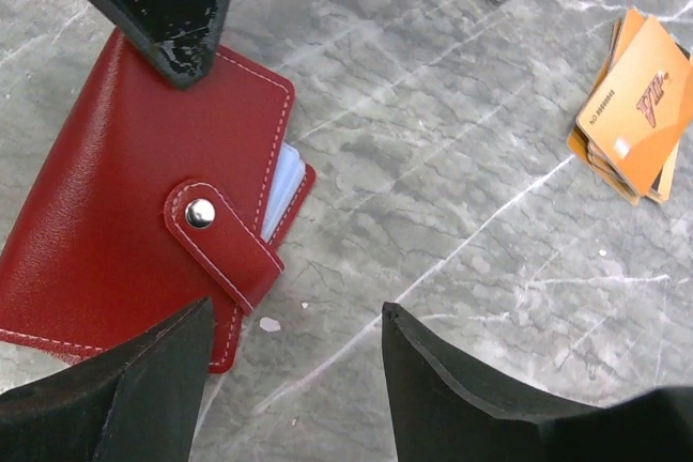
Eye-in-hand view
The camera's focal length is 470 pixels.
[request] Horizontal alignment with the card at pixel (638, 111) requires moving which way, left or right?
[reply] Right
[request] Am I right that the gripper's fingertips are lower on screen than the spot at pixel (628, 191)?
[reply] Yes
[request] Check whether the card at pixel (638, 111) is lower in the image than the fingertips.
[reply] No
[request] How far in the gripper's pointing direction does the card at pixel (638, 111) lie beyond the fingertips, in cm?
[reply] 12.5 centimeters
